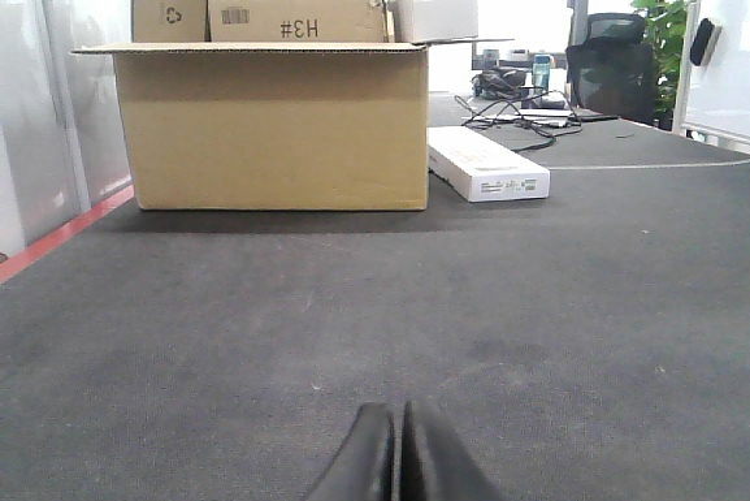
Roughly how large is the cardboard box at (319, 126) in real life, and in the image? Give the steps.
Actual size ~ 44.0 cm
Endpoints: (124, 126), (425, 126)
Size in pixels = 425 - 124 = 301 px
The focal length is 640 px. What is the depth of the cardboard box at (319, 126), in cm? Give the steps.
Depth = focal length * actual size / size in pixels = 640 * 44.0 / 301 = 93.6 cm
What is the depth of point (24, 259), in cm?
81.9
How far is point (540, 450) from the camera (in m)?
0.419
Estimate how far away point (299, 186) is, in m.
0.984
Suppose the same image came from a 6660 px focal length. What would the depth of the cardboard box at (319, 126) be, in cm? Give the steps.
Depth = focal length * actual size / size in pixels = 6660 * 44.0 / 301 = 973.6 cm
